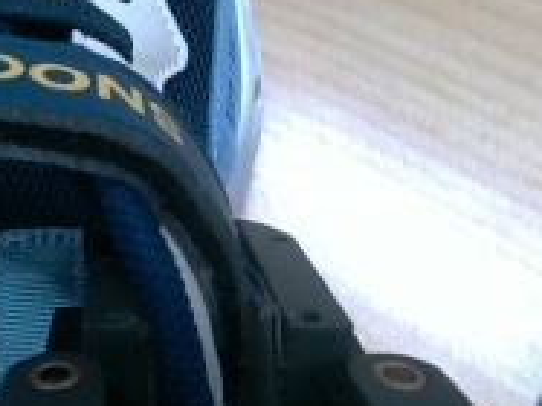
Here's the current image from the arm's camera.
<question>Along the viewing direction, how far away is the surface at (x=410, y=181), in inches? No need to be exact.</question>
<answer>Approximately 7 inches</answer>
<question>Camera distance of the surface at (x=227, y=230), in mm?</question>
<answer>Approximately 85 millimetres</answer>
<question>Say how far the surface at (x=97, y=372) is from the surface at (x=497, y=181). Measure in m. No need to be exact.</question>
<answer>Approximately 0.15 metres</answer>
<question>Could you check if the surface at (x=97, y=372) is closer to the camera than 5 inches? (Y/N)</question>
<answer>Y</answer>
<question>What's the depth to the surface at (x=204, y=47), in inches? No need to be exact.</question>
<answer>Approximately 4 inches</answer>
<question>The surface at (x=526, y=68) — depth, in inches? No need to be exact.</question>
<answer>Approximately 8 inches</answer>
